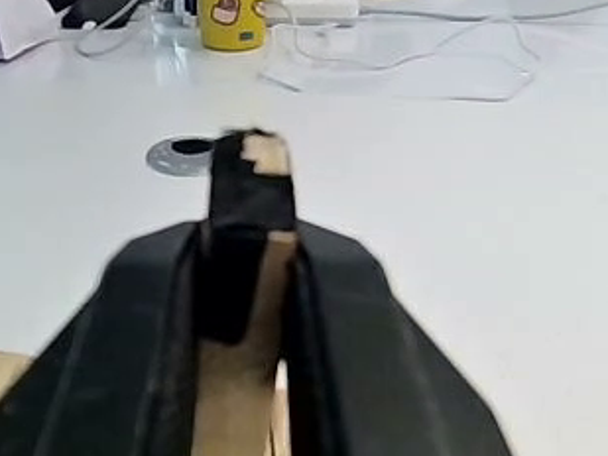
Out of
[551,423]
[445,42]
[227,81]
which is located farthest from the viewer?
[445,42]

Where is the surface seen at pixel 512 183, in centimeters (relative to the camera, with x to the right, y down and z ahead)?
(10.6, -2.3, 32.6)

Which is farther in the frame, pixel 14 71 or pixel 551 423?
pixel 14 71

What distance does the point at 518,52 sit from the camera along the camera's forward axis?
0.508 metres

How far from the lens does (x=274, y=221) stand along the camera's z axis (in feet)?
0.271

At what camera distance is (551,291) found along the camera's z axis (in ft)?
0.837

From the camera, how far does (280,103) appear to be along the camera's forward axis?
40.7cm

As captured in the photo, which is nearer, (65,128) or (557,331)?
(557,331)

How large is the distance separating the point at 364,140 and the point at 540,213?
0.106m

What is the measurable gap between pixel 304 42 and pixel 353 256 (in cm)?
47.5

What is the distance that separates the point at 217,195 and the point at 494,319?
17.9 centimetres

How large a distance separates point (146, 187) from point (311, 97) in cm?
15.8

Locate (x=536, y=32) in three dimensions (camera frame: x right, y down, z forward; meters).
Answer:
(0.201, -0.173, 0.556)

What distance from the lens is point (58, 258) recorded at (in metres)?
0.251

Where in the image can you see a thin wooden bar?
(231, 429)

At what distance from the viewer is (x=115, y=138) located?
0.350 meters

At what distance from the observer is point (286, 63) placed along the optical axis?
476 mm

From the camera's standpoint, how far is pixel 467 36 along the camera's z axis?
0.543 meters
